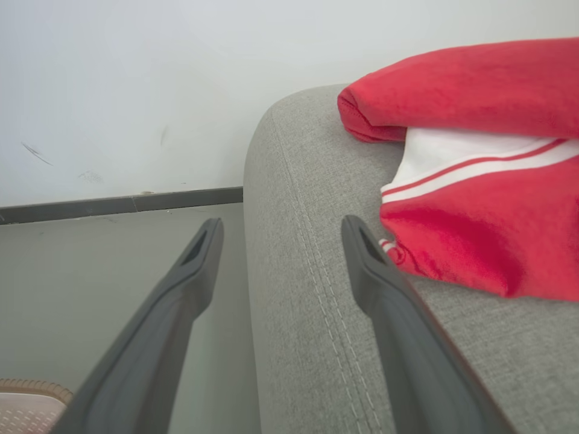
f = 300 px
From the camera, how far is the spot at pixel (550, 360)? The estimated depth of the spot at pixel (550, 360) from the camera is 114 millimeters.
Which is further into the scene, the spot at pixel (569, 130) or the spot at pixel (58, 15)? Between the spot at pixel (58, 15) and the spot at pixel (569, 130), the one that lies farther from the camera is the spot at pixel (58, 15).
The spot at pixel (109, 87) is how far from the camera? The camera sees the spot at pixel (109, 87) at a depth of 543 millimeters.
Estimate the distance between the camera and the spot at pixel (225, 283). In camera coordinates, the spot at pixel (225, 283) has a depth of 577 millimeters.
